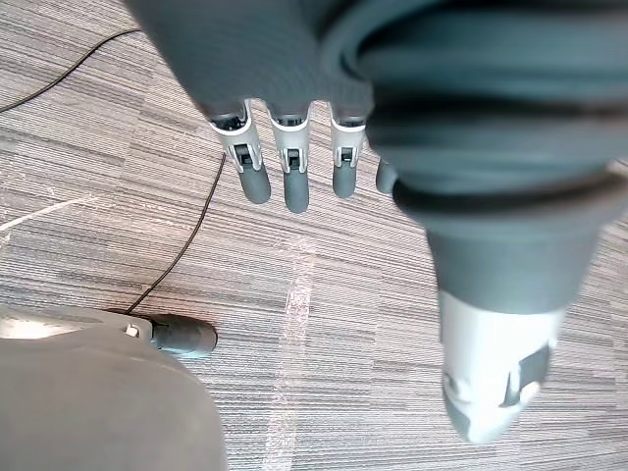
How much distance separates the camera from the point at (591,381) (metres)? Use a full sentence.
The camera is separated from the point at (591,381) by 0.907 metres.
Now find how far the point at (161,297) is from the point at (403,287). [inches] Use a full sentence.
The estimated distance from the point at (161,297) to the point at (403,287) is 19.8 inches.
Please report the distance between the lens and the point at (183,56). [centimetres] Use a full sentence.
From the viewpoint of this photo, the point at (183,56) is 6.7 centimetres away.
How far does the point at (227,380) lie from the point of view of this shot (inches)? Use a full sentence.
Measured from the camera, the point at (227,380) is 20.9 inches away.
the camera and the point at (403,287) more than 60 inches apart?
no
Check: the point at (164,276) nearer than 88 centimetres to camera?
yes
